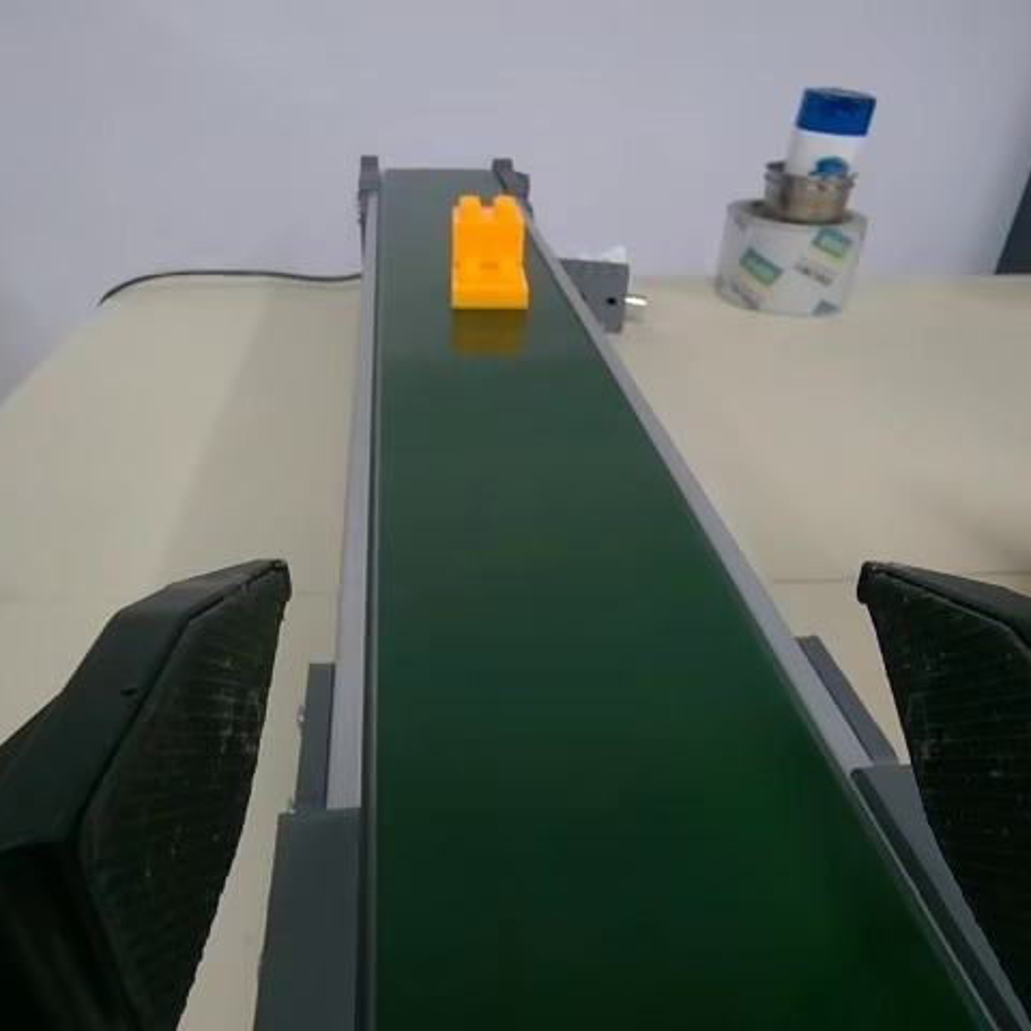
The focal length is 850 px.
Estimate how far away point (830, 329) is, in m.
0.556
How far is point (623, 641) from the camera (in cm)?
16.7
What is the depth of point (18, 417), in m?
0.414
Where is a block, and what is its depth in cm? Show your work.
Position in the image: (492, 252)
Endpoints: (452, 252), (525, 252)
Span in the image = 525 - 452 = 73 px
Actual span: about 2.9 cm
Depth = focal length * actual span / span in the image = 850 * 2.9 / 73 = 33.8 cm
